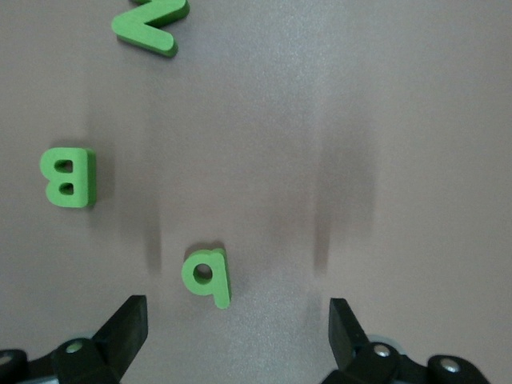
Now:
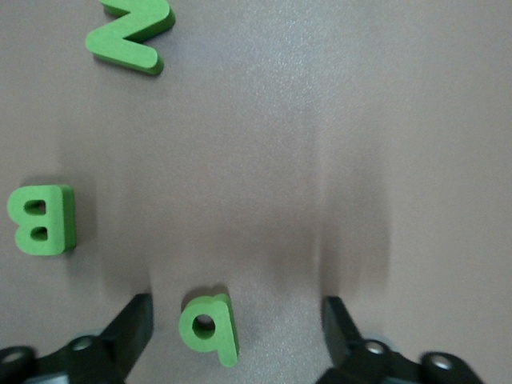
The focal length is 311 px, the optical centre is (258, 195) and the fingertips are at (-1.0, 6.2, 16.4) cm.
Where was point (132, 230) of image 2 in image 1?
[145, 190]
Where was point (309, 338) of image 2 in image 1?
[291, 289]
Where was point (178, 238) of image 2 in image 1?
[184, 198]
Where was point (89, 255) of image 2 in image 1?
[107, 209]
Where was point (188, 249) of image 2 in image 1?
[192, 208]
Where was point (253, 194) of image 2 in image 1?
[249, 165]
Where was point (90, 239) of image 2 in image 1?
[108, 196]
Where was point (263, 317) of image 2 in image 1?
[253, 270]
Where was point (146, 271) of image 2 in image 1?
[156, 226]
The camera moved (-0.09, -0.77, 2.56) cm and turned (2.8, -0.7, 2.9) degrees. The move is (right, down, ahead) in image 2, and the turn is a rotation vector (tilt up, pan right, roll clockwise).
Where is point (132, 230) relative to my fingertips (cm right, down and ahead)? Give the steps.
Match in image 1: (145, 190)
Lens distortion: small
Without the rotation = (145, 190) rotated by (-2.8, 0.7, -2.9) degrees = (149, 211)
Shift in y = 211 - 230 = -19 px
Pixels from centre = 211 - 195 = 16 px
Depth = (focal length · move down - pixels from centre · move ahead) / shift = (311 · (-0.77) - 16 · 2.56) / (-19) = (-239.47 - 40.96) / (-19) = -280.43 / (-19) = 14.8 cm
Right of the camera = (x - centre x) · depth / focal length = (132 - 258) · 14.8 / 311 = -6.0 cm
Down from the camera = (y - centre y) · depth / focal length = (230 - 195) · 14.8 / 311 = 1.7 cm
Offset = (right, down, depth) - fingertips = (-6.0, 1.7, 14.8) - (-1.0, 6.2, 16.4) = (-5.0, -4.5, -1.6) cm
If I closed now, would that point be between the fingertips? no
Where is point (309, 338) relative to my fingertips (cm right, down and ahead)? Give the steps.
Match in image 1: (291, 289)
Lens distortion: small
Without the rotation = (291, 289) rotated by (-2.8, 0.7, -2.9) degrees = (301, 304)
Shift in y = 304 - 338 = -34 px
Pixels from centre = 304 - 195 = 109 px
Depth = (focal length · move down - pixels from centre · move ahead) / shift = (311 · (-0.77) - 109 · 2.56) / (-34) = (-239.47 - 279.04) / (-34) = -518.51 / (-34) = 15.3 cm
Right of the camera = (x - centre x) · depth / focal length = (309 - 258) · 15.3 / 311 = 2.5 cm
Down from the camera = (y - centre y) · depth / focal length = (338 - 195) · 15.3 / 311 = 7.0 cm
Offset = (right, down, depth) - fingertips = (2.5, 7.0, 15.3) - (-1.0, 6.2, 16.4) = (3.5, 0.8, -1.1) cm
If I closed now, would that point be between the fingertips? maybe
